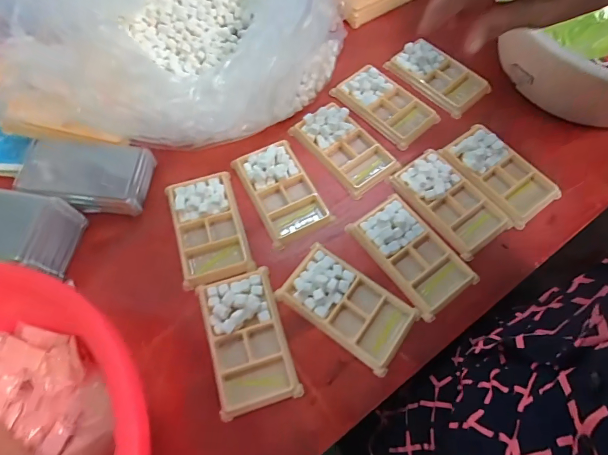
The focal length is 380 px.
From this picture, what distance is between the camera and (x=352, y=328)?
1.305 feet

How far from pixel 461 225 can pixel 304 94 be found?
0.275 meters

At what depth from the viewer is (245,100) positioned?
49.1 centimetres

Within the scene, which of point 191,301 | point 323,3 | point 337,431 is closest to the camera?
point 337,431

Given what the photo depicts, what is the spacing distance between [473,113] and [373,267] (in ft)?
0.891

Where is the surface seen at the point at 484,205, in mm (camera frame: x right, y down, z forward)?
(218, -27, 460)

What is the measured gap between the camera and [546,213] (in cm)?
46.4

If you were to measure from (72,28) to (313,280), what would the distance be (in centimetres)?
39.9

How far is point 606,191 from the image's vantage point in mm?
474

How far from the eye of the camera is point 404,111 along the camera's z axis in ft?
1.709

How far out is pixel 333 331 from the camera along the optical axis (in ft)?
1.289

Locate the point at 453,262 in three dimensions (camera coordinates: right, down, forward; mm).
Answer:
(168, 40, 429)

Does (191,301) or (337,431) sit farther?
(191,301)

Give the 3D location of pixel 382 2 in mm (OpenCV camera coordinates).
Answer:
(126, -363, 613)

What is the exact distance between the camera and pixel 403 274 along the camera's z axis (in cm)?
42.2

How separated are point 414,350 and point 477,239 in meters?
0.152

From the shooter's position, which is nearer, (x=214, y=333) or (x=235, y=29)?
(x=214, y=333)

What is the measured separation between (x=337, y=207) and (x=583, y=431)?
0.322 metres

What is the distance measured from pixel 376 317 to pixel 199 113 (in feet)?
1.051

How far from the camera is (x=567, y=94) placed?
46.5 cm

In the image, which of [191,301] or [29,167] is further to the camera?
[29,167]

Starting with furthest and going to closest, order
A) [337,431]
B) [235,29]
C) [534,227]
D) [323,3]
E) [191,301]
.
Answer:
[235,29] → [323,3] → [534,227] → [191,301] → [337,431]

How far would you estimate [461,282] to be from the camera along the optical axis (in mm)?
419
